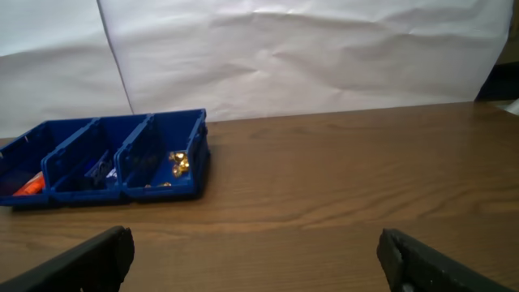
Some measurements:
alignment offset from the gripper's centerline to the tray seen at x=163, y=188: left by 0.136 m, then down by 0.149 m
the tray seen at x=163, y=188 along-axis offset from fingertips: 0.222 m
